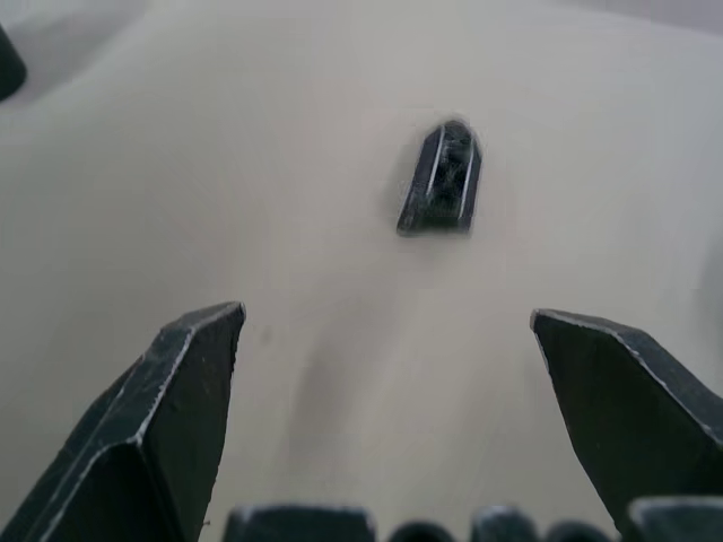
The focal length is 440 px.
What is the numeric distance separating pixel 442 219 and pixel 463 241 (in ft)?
0.040

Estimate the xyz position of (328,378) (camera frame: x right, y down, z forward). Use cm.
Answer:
(-1.2, 3.4, 14.5)

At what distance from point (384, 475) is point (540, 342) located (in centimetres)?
6.1

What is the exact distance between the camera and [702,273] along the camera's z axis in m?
0.173

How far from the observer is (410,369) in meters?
0.147

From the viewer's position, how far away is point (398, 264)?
0.563 feet

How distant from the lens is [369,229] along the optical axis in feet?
0.593

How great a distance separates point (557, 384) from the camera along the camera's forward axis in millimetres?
93

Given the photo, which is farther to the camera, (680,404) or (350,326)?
(350,326)

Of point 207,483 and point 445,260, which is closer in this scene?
point 207,483

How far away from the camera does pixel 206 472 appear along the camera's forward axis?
7.4 centimetres

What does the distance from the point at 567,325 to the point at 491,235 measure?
0.096 m

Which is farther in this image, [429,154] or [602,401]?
[429,154]

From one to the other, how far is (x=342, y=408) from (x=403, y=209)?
0.282ft

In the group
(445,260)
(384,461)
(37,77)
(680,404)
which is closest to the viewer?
(680,404)

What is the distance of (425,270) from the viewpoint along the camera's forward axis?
170 mm

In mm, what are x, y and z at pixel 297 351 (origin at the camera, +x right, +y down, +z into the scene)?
(-22, 26, 149)

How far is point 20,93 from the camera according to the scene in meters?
0.223

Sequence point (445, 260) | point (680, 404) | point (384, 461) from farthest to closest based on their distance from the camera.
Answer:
point (445, 260)
point (384, 461)
point (680, 404)

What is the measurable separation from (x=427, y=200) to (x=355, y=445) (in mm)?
97

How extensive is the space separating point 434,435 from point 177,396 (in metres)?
0.088

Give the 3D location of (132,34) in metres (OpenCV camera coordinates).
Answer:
(-0.133, -0.137, 0.254)

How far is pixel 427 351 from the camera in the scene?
0.492ft
